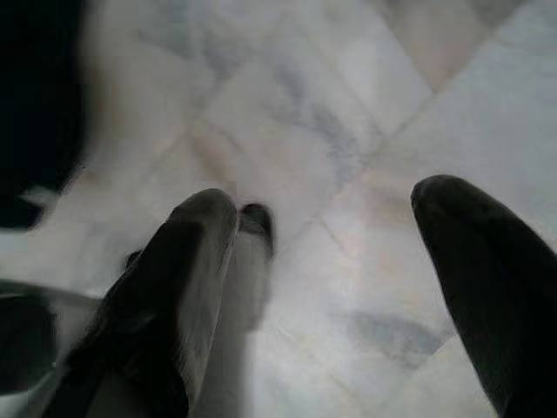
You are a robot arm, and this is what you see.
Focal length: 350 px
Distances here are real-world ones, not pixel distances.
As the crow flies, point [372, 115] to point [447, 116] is 130 mm.
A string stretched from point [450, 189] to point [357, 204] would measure 541 mm.
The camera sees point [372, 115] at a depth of 616 mm.
